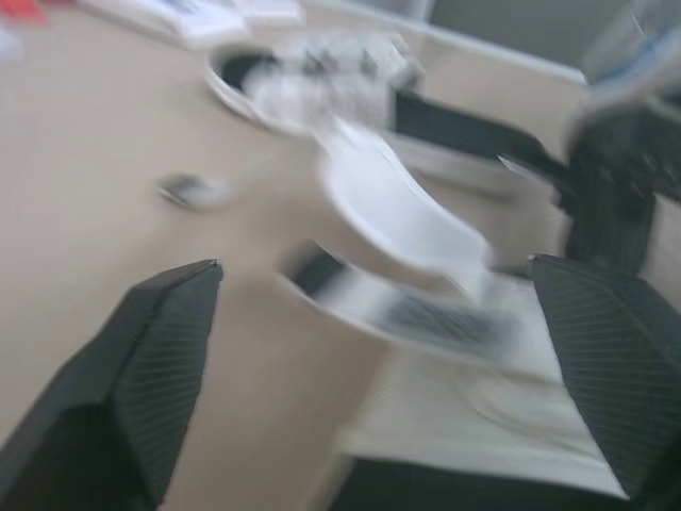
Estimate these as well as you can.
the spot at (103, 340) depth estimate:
2.5 inches.
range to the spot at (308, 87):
11.2 inches.
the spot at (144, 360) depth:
2.4 inches.
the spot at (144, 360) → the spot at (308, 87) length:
10.1 inches.
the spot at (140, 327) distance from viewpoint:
2.5 inches.
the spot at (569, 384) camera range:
3.3 inches.
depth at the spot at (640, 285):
2.8 inches.
